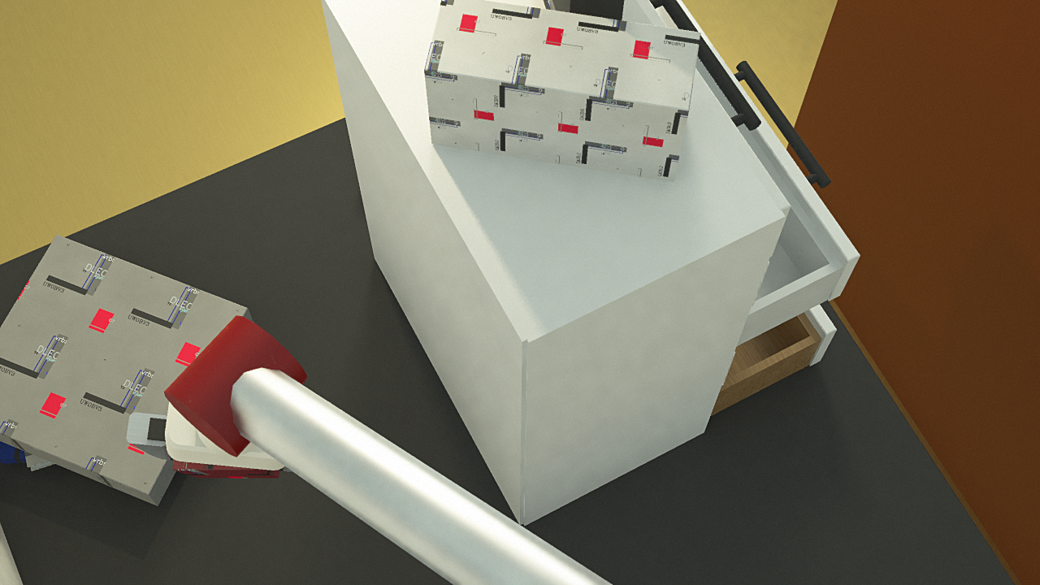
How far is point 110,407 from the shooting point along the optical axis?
1.32 meters

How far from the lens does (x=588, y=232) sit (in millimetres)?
960

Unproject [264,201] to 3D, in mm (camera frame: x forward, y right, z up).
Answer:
(1481, -267, 94)

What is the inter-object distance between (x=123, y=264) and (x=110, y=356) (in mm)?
96

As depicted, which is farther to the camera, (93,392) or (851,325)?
(851,325)

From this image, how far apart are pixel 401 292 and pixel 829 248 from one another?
0.42 m

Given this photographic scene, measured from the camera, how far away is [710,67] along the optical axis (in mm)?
1067

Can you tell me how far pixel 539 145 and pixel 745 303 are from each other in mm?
231

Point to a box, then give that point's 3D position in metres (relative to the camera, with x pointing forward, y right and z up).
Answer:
[99, 361], at (1.337, -0.396, -0.065)

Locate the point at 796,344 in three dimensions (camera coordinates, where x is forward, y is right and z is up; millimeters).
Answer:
(1338, 261, -49)

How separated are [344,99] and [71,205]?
4.450 ft

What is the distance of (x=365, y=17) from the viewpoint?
3.383ft

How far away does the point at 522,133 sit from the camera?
953 millimetres

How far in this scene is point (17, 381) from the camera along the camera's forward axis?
4.358ft

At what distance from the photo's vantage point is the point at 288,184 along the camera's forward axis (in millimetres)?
1490

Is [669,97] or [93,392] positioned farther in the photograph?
[93,392]

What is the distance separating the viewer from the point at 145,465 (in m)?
1.29

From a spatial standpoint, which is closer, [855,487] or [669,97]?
[669,97]
